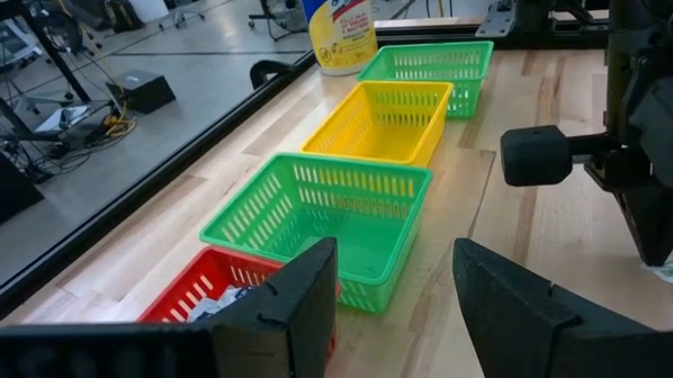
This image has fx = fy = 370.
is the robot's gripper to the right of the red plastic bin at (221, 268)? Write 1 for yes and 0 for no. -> 1
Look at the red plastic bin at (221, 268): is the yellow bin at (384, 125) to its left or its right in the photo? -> right
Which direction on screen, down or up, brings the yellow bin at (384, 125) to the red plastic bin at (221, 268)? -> down
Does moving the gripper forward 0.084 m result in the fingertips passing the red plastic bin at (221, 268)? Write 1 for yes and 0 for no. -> 0
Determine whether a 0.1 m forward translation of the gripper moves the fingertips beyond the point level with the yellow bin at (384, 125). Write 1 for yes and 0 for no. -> 0
